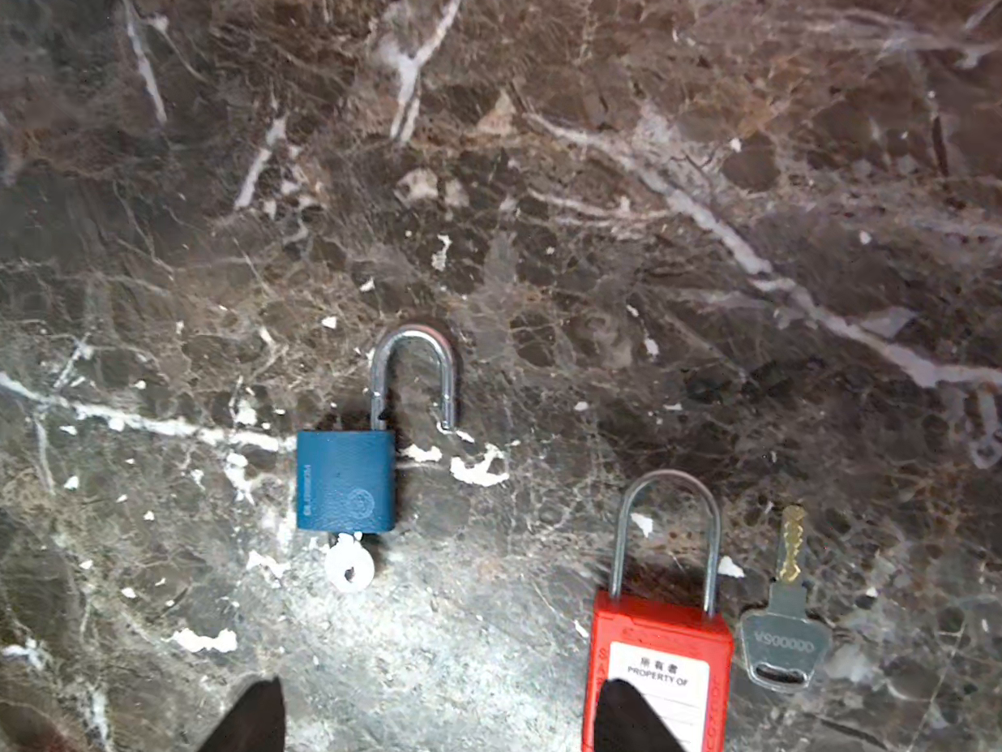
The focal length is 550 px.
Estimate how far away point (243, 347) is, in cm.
22.6
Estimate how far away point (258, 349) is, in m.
0.223
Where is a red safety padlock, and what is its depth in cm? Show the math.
Position in the image: (659, 646)
Edges: (593, 619), (730, 632)
Apparent span = √((730 - 593)² + (632 - 619)²) = 138 px
True span ≈ 3.8 cm
Depth = focal length · true span / apparent span = 550 · 3.8 / 138 = 15.1 cm
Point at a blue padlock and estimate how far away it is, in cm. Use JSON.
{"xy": [345, 463], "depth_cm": 19.6}
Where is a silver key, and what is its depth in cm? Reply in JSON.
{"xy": [789, 642], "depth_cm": 16.6}
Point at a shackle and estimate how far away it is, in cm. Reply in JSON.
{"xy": [664, 473], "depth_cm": 16.9}
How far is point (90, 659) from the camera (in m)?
0.246
